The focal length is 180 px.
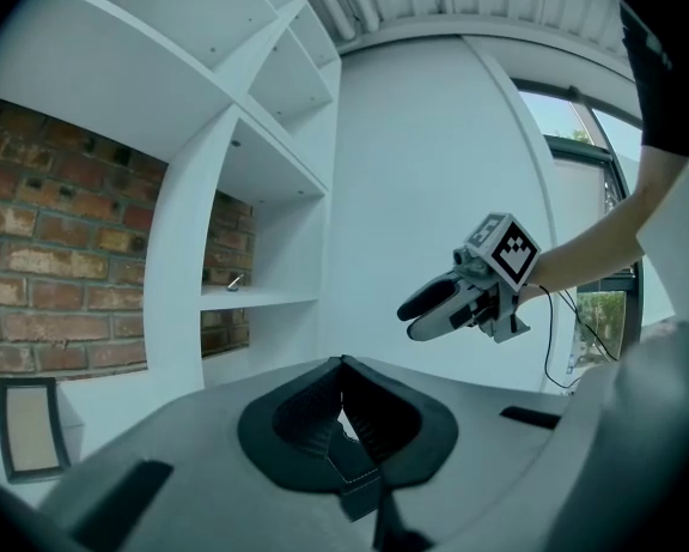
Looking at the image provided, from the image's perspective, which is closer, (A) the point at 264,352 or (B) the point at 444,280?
(B) the point at 444,280

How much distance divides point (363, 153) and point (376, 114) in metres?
0.264

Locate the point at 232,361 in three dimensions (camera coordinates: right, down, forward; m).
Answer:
(-0.287, 0.225, 0.400)

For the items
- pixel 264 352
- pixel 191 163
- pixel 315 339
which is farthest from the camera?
pixel 264 352

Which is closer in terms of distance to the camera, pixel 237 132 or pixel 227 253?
pixel 237 132

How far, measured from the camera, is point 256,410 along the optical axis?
53mm

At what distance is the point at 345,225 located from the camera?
28.77 inches

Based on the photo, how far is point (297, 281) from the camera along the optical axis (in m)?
0.408

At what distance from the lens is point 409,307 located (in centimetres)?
26.9

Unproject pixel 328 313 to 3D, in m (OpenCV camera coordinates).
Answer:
(-0.065, 0.152, 0.729)

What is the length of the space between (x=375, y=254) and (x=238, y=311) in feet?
1.690

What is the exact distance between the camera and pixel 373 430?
2.99 inches

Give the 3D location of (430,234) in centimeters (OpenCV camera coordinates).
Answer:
(30.9, -14.8, 61.2)

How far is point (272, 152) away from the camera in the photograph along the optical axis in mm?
241

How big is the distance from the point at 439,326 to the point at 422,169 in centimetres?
67.6

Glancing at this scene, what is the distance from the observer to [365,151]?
0.721 m

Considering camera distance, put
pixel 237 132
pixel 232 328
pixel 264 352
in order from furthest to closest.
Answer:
pixel 232 328
pixel 264 352
pixel 237 132

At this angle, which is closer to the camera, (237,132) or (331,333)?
(237,132)

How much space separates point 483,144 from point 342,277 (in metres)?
0.819

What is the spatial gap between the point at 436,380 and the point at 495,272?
6.61 inches

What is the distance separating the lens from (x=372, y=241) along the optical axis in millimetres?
685

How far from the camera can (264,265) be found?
17.75 inches

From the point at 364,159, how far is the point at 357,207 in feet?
0.787
